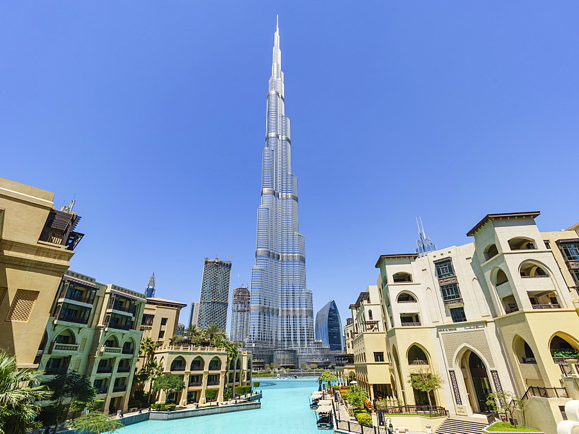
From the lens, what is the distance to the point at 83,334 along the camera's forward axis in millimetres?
34083

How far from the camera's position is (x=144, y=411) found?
1474 inches

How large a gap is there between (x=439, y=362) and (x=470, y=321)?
610cm

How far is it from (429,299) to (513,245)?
1148 centimetres

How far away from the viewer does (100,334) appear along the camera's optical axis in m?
35.4

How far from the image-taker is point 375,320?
46422 mm

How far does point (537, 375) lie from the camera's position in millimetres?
25835

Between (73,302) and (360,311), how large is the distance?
44545 millimetres

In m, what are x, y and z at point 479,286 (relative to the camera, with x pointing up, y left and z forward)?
(-8.37, -22.69, 33.92)

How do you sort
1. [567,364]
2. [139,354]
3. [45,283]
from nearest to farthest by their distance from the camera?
[45,283], [567,364], [139,354]

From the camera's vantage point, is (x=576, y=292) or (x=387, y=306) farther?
(x=387, y=306)

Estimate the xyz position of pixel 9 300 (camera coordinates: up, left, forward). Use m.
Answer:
(-3.95, 13.13, 13.11)

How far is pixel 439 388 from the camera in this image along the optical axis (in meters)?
32.5

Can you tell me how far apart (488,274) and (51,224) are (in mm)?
42242

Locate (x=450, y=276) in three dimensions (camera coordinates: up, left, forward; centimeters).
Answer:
(-769, -2072, 3649)

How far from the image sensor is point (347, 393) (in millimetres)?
42113

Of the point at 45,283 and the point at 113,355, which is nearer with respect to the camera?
the point at 45,283

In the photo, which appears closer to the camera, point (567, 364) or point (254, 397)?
point (567, 364)

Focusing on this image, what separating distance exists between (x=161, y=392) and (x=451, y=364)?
3901cm

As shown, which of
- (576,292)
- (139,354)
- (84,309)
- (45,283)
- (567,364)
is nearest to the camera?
(45,283)

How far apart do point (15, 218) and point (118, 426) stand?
21.7 meters

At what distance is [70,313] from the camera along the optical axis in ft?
109

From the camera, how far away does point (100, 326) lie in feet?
117
